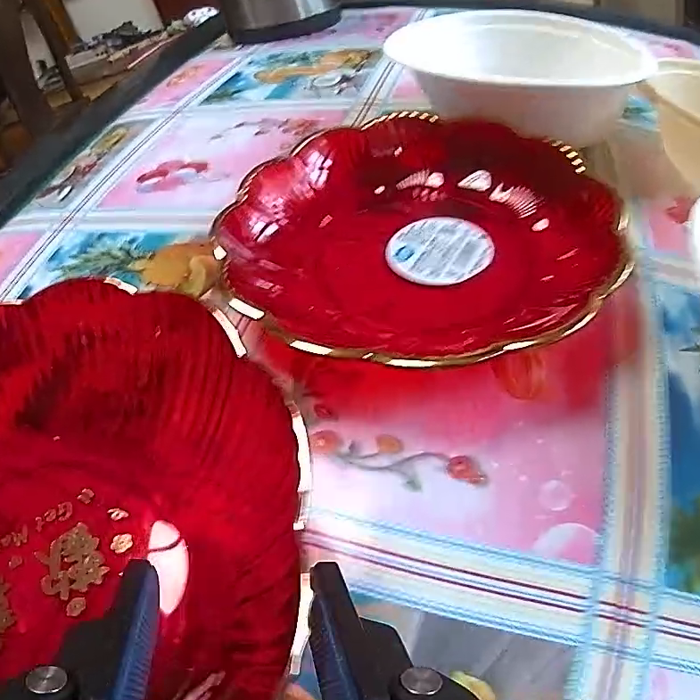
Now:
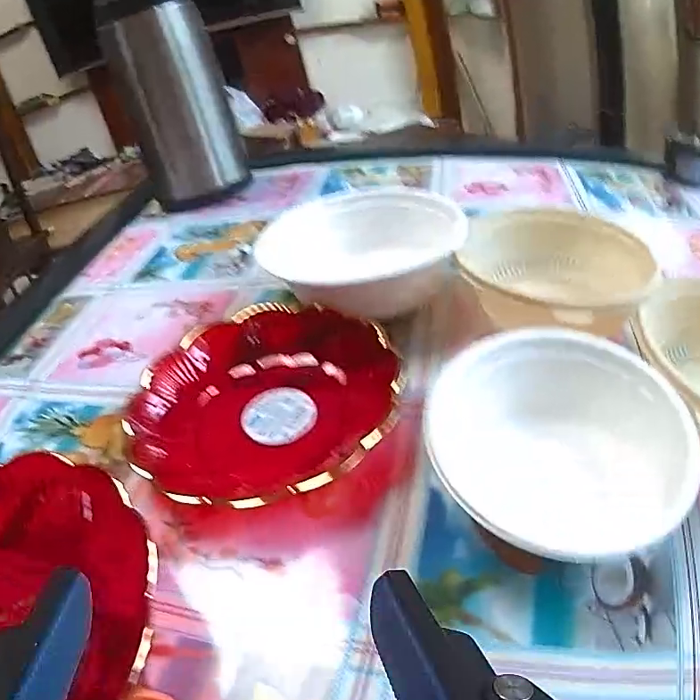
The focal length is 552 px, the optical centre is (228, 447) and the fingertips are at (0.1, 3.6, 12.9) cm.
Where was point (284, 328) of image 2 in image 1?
[433, 140]
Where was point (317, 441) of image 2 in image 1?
[502, 288]
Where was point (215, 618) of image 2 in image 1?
[376, 552]
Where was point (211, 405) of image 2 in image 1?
[338, 230]
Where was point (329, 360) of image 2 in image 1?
[504, 186]
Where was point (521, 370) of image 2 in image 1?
out of view
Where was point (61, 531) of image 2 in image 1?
[115, 401]
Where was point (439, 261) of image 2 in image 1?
[630, 85]
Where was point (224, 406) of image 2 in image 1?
[357, 232]
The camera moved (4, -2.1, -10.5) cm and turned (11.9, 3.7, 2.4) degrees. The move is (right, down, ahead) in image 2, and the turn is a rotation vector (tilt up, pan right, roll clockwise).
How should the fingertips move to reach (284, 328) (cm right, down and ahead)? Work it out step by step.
In image 1: (433, 140)
Lens distortion: too large to triangulate
Depth by eye ≈ 35.6 cm
Right of the camera ≈ 3.7 cm
Down from the camera ≈ -7.8 cm
From the fingertips = (right, down, depth) − fingertips = (3.7, -7.8, 35.6) − (0.1, 3.6, 12.9) = (3.6, -11.4, 22.7) cm
Between the fingers? no
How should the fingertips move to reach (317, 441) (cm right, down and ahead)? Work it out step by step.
In image 1: (502, 288)
Lens distortion: too large to triangulate
Depth by eye ≈ 30.3 cm
Right of the camera = (x − centre x) × depth ÷ focal length = (317 − 228) × 30.3 ÷ 552 = 4.9 cm
Down from the camera = (y − centre y) × depth ÷ focal length = (441 − 447) × 30.3 ÷ 552 = -0.3 cm
From the fingertips = (right, down, depth) − fingertips = (4.9, -0.3, 30.3) − (0.1, 3.6, 12.9) = (4.8, -3.9, 17.4) cm
Between the fingers? no
